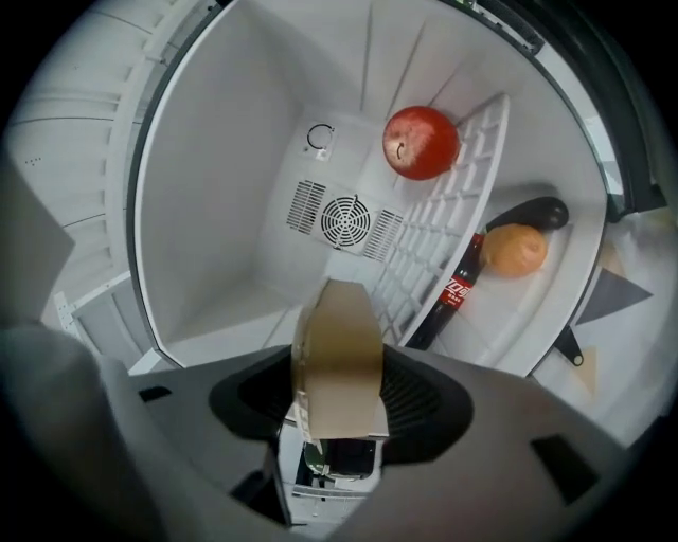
Q1. In this image, is pixel (259,283) over 10 cm away from the camera?
(A) Yes
(B) No
A1. (A) Yes

Q2. In this image, is pixel (394,292) over 25 cm away from the camera?
(A) Yes
(B) No
A2. (B) No

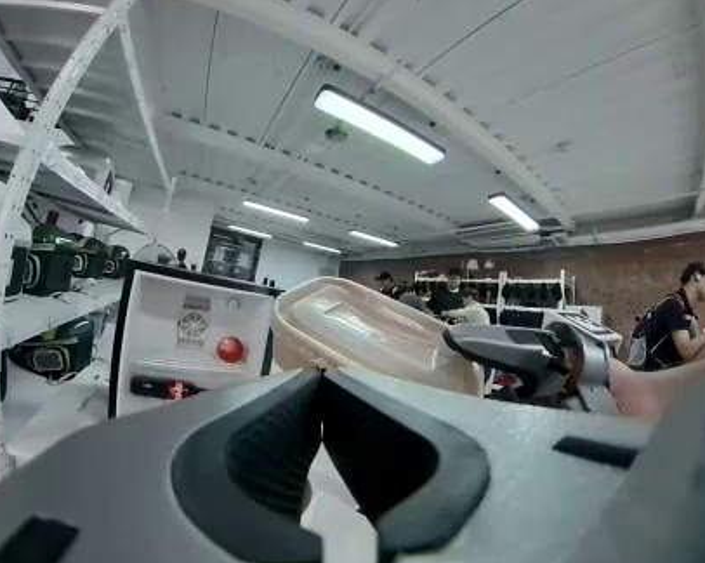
Q3. In this image, is pixel (554,185) over 600 cm away from the camera?
(A) Yes
(B) No
A3. (B) No

Q4. In this image, is pixel (228,313) over 100 cm away from the camera?
(A) No
(B) Yes
A4. (A) No

